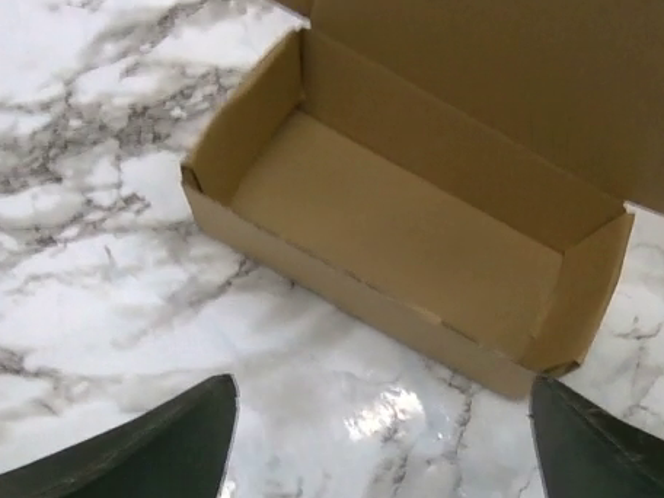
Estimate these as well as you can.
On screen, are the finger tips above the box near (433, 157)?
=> No.
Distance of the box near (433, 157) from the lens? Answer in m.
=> 0.291 meters.
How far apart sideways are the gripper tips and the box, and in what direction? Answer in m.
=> 0.020 meters to the right.
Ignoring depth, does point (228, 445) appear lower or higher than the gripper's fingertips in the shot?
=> Lower.
